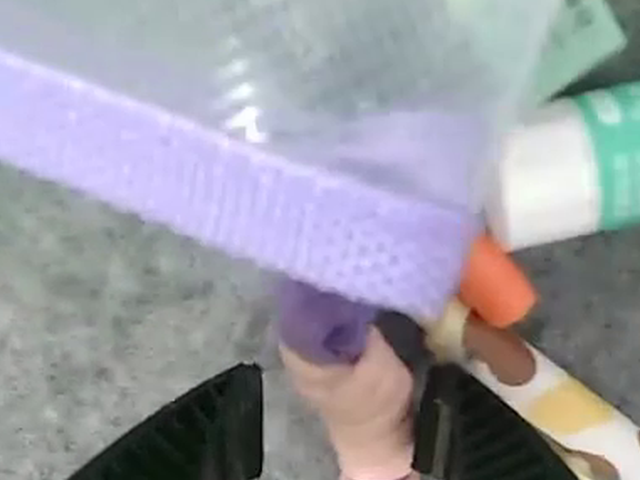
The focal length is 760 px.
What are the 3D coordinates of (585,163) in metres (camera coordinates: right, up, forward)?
(0.038, 0.011, 0.108)

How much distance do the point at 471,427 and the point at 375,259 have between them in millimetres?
45

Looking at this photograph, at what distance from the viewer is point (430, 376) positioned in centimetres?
12.7

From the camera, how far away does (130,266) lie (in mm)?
130

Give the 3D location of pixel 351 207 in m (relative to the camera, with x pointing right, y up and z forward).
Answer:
(0.003, 0.003, 0.076)

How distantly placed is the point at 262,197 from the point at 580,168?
0.053m

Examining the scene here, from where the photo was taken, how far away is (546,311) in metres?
0.133

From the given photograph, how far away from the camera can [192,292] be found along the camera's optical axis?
131mm

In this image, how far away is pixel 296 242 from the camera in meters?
0.078

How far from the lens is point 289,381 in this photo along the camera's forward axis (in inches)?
5.41

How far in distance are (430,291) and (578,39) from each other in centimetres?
5.0

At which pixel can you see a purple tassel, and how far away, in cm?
(360, 401), 11.6 cm

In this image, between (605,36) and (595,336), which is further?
(595,336)

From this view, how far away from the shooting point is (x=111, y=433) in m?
0.140

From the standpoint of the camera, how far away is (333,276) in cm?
7.8

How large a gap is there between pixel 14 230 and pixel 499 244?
0.080 metres

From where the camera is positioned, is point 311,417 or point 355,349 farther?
point 311,417

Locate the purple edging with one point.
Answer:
[192, 183]
